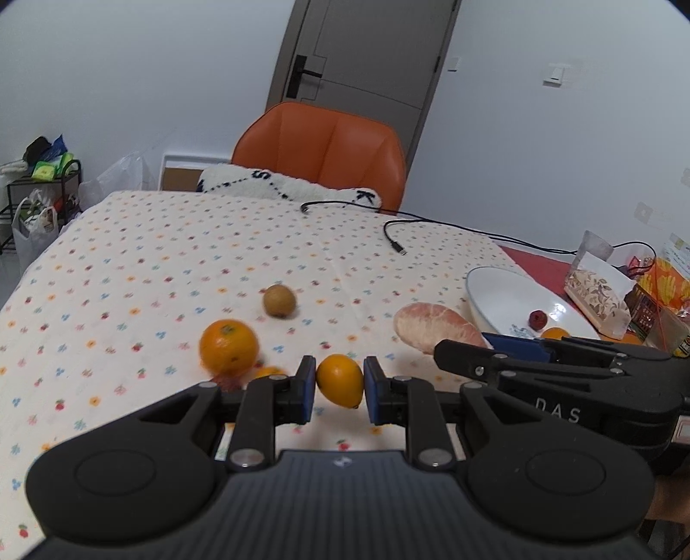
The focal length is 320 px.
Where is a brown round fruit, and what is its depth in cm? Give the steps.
Location: (279, 300)
Opposite edges: (262, 301), (297, 301)
Apparent span = 297 - 262 = 35 px
Actual span ≈ 2.8 cm
Depth = focal length × actual span / apparent span = 320 × 2.8 / 35 = 25.6 cm
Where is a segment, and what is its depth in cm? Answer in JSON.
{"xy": [436, 330], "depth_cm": 18.8}
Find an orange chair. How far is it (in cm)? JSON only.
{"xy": [324, 147], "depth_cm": 86.0}
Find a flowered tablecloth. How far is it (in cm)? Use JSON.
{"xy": [173, 267], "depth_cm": 27.8}
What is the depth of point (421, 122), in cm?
165.9
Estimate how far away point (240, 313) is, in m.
0.25
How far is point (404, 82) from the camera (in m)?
1.49
